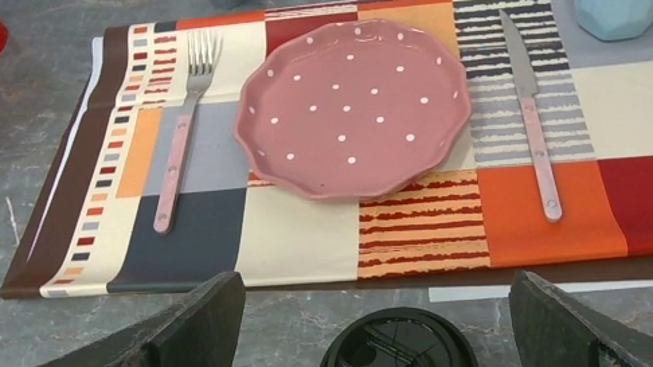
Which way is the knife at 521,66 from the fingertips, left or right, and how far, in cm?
Approximately 12.5 cm right.
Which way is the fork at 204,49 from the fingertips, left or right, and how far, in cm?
Approximately 17.2 cm left.
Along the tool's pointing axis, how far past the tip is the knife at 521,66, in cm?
The knife at 521,66: 31.1 cm.
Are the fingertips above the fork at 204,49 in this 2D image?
No.
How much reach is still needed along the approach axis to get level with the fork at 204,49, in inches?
Looks like 14.9 in.
